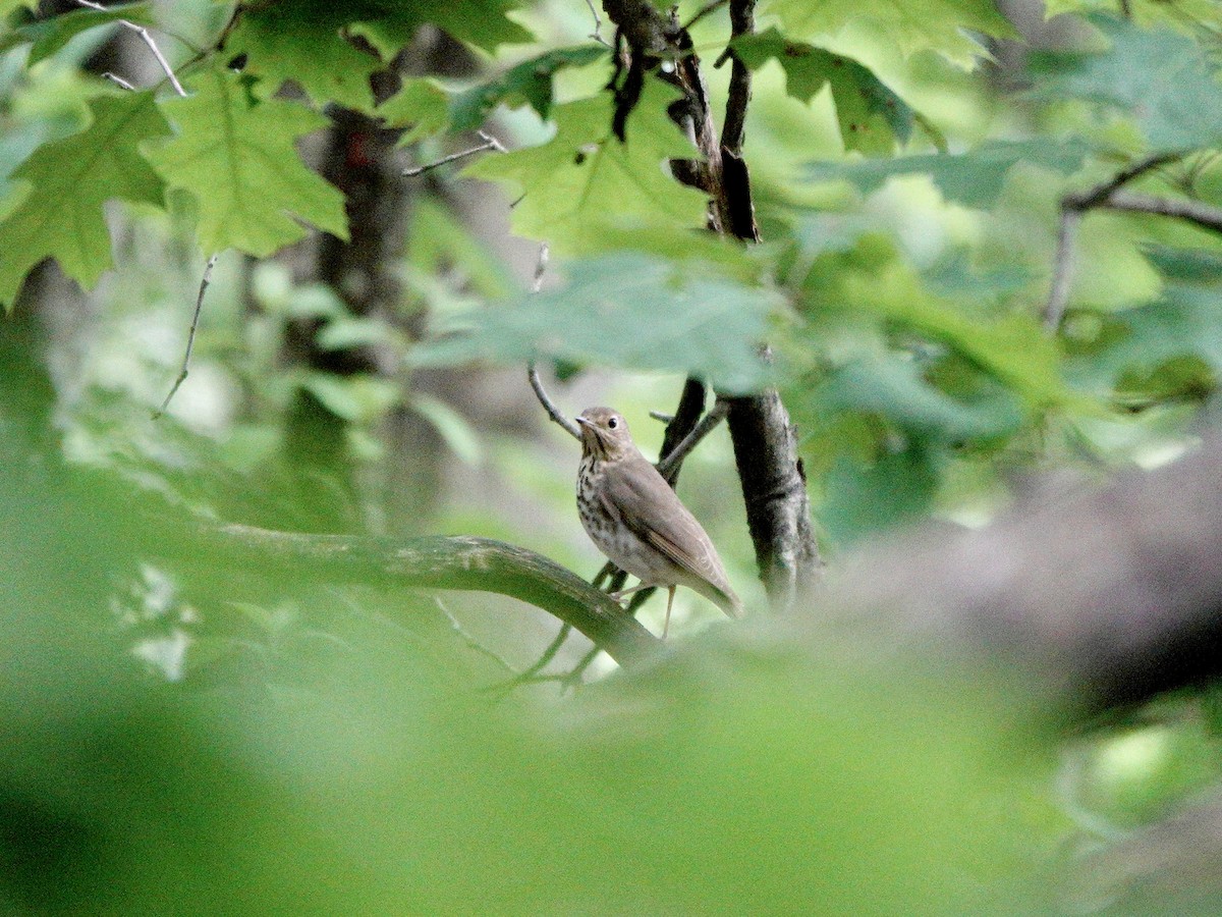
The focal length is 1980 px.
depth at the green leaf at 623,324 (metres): 0.93
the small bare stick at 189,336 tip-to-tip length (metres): 0.13
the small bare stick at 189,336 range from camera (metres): 1.45
